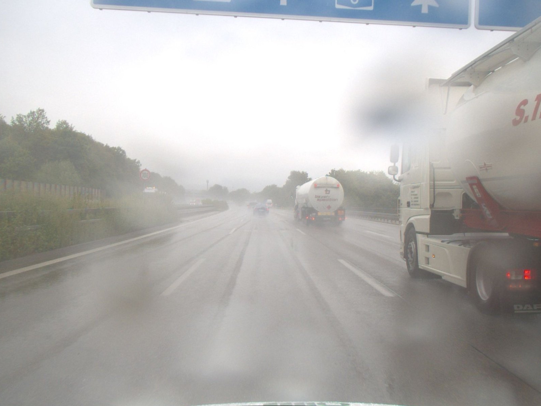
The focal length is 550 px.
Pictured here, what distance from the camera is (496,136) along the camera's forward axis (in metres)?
7.40

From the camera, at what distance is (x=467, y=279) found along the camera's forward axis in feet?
28.0

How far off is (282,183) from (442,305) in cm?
2818

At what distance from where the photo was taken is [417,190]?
1147cm

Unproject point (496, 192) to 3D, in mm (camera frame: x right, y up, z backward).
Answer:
(3357, 151, -8051)

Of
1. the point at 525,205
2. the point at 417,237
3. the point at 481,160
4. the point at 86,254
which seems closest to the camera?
the point at 525,205

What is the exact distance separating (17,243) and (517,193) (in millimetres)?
12482

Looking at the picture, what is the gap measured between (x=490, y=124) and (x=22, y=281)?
12047 millimetres

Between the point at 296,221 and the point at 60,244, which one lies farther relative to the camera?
the point at 296,221

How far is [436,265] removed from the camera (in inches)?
390

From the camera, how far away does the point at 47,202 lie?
18.9 m

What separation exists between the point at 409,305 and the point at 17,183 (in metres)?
15.7

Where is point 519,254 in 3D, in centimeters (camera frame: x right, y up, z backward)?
(300, -59, -654)

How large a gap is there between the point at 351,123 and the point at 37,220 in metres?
9.55

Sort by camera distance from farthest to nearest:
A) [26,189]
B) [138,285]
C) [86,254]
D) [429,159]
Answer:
1. [138,285]
2. [26,189]
3. [86,254]
4. [429,159]

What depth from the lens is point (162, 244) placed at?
35.9 m

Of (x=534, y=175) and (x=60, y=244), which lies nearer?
(x=534, y=175)

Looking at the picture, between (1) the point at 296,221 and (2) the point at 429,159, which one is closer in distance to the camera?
(2) the point at 429,159

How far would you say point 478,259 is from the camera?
811 centimetres

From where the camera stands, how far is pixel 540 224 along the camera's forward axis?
289 inches

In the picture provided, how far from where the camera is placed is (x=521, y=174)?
7.07 meters

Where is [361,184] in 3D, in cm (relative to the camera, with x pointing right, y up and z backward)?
(600, 114, -3570)

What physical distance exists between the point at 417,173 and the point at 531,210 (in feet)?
16.7
